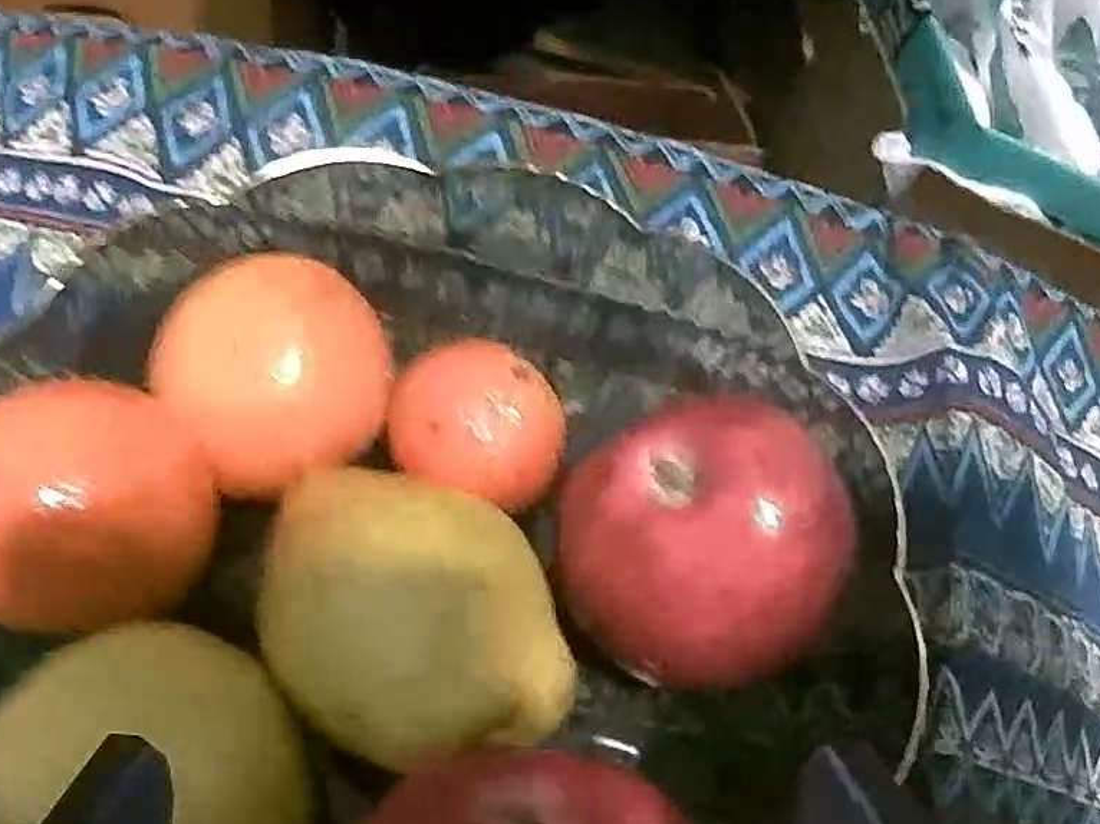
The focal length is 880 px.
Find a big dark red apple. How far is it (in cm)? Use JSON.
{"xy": [705, 527], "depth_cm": 17.7}
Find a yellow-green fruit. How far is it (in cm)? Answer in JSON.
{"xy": [402, 612], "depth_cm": 17.1}
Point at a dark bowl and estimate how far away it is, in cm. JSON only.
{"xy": [634, 320], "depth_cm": 25.3}
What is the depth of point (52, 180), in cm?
27.4
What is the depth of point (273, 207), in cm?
23.5
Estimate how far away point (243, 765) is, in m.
0.16
